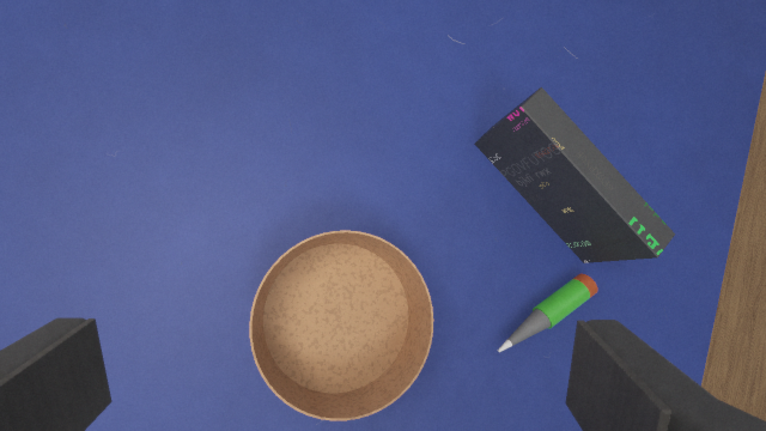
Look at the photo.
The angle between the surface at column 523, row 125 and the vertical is 0°.
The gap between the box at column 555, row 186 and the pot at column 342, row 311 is 11.3 cm.
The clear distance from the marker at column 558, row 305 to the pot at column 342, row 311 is 6.3 cm.
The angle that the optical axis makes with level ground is 74°.
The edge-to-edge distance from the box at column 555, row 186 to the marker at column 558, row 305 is 1.2 cm.
